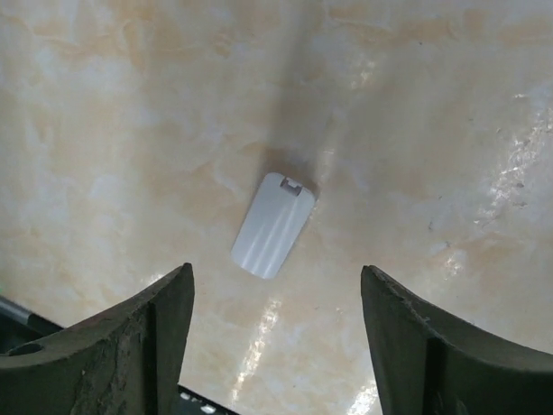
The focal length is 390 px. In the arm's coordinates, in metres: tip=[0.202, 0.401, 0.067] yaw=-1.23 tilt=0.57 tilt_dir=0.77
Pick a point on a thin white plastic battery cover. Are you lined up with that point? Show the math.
Thin white plastic battery cover: pixel (285, 200)
Spot straight below the gripper: (305, 225)
Error right in the image ~ -0.010 m
Error up in the image ~ 0.012 m
Image right, in the arm's axes = (cos(yaw), sin(yaw)) = (cos(-1.23), sin(-1.23)) = (0.334, -0.942)
Image up, in the arm's axes = (-sin(yaw), cos(yaw)) = (0.942, 0.334)
Move = error right * image right + error up * image up = -0.010 * (0.334, -0.942) + 0.012 * (0.942, 0.334) = (0.008, 0.013) m
Target = tip + move = (0.202, 0.401) + (0.008, 0.013) = (0.210, 0.414) m
Distance to move = sqrt(0.008**2 + 0.013**2) = 0.015 m
Lined up (within 0.02 m)? 0.015 < 0.02, so yes
